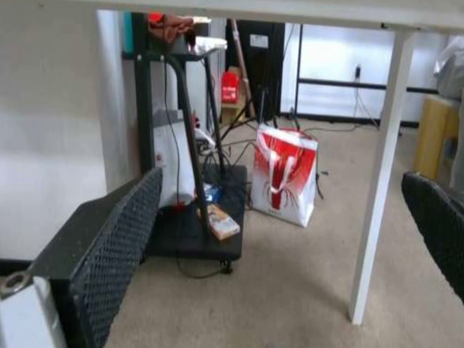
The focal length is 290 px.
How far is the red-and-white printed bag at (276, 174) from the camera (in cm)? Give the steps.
True size ≈ 30.6 cm
Edges: (252, 172), (316, 178)
Apparent size = √((316 − 252)² + (178 − 172)²) = 64 px
Distance = focal length × true size / apparent size = 290 × 30.6 / 64 = 138.7 cm
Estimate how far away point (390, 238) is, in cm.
135.0
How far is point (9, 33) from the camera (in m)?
0.778
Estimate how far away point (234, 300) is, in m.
0.974
